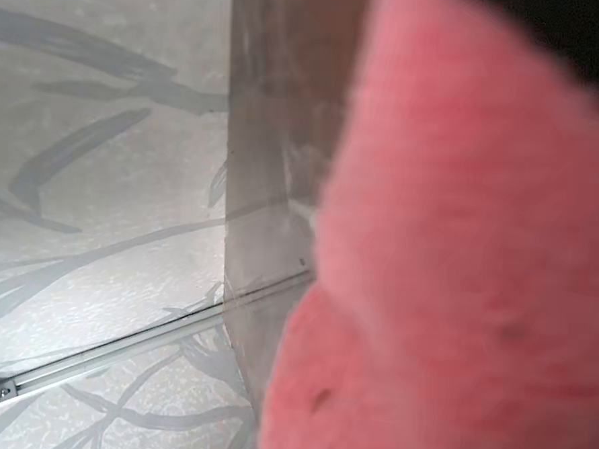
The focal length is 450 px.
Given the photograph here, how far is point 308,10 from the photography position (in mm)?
128

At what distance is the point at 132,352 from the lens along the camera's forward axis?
2.671 ft

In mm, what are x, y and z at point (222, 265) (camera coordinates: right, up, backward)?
(-107, -57, -661)

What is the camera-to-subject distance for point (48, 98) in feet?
0.89

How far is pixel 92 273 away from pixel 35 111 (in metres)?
0.28

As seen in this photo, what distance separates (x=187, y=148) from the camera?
0.36m

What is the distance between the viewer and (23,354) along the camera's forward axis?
2.256ft

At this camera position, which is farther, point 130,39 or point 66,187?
point 66,187

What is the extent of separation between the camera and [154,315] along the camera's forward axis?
766 mm

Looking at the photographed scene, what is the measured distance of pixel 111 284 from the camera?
0.57 meters

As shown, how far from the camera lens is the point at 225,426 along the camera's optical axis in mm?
815

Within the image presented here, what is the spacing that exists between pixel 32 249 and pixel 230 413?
0.52 m

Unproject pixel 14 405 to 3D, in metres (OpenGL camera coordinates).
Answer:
(-0.472, -0.286, -0.778)

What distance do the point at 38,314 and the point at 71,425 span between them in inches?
12.11

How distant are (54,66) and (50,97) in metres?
0.02

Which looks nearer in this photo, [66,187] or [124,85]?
[124,85]

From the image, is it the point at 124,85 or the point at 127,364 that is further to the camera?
the point at 127,364
